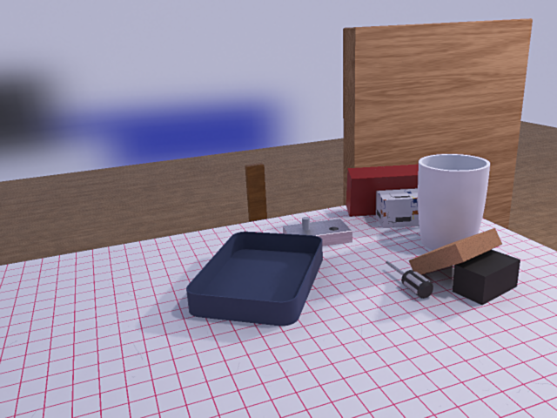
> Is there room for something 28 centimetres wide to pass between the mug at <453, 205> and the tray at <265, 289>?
No.
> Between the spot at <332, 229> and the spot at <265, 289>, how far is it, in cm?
18
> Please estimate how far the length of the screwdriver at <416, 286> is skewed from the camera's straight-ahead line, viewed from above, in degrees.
20
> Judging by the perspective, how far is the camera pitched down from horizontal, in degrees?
20
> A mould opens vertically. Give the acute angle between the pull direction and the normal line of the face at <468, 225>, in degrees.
84
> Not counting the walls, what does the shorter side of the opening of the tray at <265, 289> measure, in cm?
13
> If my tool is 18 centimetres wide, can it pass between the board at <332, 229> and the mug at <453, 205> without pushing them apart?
No.
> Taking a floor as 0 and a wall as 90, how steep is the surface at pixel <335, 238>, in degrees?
89
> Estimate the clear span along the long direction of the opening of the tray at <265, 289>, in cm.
18
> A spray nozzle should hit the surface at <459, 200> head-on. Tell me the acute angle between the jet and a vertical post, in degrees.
88
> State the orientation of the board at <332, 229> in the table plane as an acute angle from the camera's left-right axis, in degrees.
12
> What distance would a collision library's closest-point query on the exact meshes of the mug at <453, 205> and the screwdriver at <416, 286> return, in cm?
9
